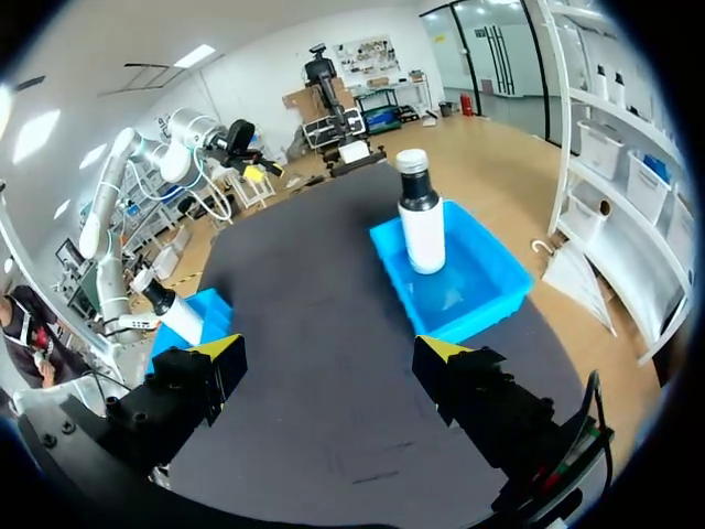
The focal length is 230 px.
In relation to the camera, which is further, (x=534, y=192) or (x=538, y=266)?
(x=534, y=192)

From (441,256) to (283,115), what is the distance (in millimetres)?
4209

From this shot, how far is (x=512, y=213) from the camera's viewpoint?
134.6cm

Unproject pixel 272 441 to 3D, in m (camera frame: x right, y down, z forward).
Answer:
(-0.096, 0.265, 0.248)

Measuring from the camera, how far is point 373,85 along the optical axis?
11.348 feet

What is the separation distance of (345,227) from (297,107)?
150.25 inches

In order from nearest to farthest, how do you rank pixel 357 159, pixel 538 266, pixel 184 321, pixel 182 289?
1. pixel 184 321
2. pixel 538 266
3. pixel 182 289
4. pixel 357 159

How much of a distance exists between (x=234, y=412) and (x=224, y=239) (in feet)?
1.952

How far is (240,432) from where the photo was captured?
0.266m

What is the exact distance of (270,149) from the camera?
12.575ft

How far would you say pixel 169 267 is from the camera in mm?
2383

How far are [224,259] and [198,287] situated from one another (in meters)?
0.115

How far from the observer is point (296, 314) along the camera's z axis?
41.1 cm

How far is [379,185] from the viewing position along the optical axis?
64.9 cm

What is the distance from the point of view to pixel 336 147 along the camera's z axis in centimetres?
333.4

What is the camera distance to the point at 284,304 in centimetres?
43.8

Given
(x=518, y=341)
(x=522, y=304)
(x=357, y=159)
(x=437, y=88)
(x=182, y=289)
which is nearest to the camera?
(x=518, y=341)

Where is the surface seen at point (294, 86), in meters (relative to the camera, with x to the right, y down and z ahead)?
(-0.785, -2.999, 3.216)

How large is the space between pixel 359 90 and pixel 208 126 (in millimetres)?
4157

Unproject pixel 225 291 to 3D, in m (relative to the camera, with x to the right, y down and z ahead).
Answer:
(-0.284, 0.084, 0.527)

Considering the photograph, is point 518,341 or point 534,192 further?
point 534,192

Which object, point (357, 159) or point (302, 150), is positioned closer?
point (357, 159)

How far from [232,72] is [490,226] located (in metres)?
4.427
